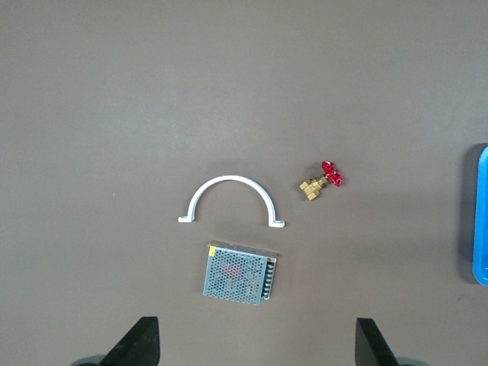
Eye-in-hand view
Relative to my gripper, is the red valve @ (333,176) on the left or the right?
=> Going by the photo, right.
Looking through the gripper camera, what's the vertical distance between the gripper's aim line and the red valve @ (333,176) (millimeters)?
=> Offset is 85mm up.
What's the approach-axis offset to the red valve @ (333,176) from the fingertips (millimeters)?
=> Looks like 422mm.
